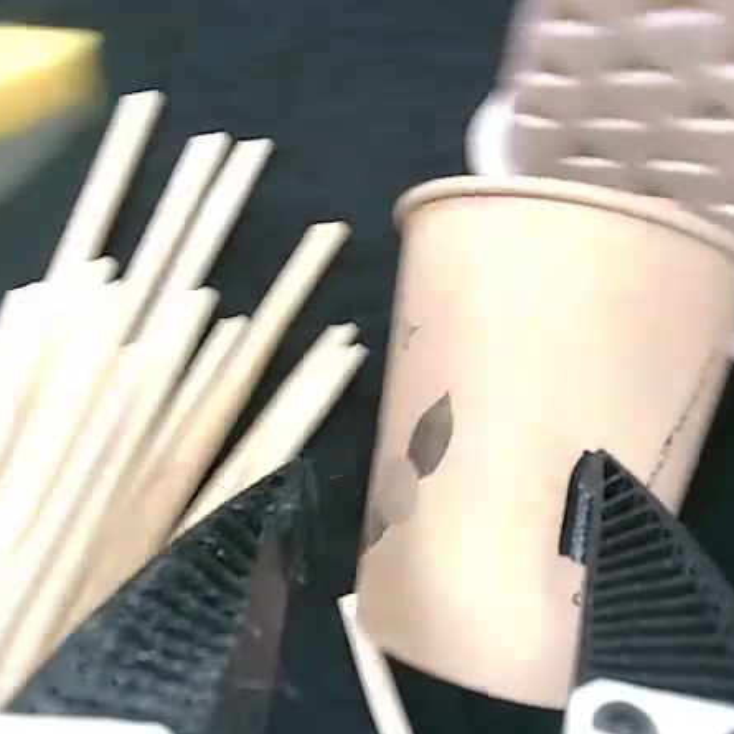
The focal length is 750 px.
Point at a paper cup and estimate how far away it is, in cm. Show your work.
Pixel: (568, 312)
Opposite edges: (488, 694), (589, 187)
Span in pixels = sqrt((589 - 488)**2 + (694 - 187)**2) = 517 px
Actual span ~ 9.0 cm
Depth = focal length * actual span / span in pixels = 750 * 9.0 / 517 = 13.1 cm
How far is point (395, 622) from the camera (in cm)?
14.6
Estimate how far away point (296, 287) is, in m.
0.19
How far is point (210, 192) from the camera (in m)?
0.19
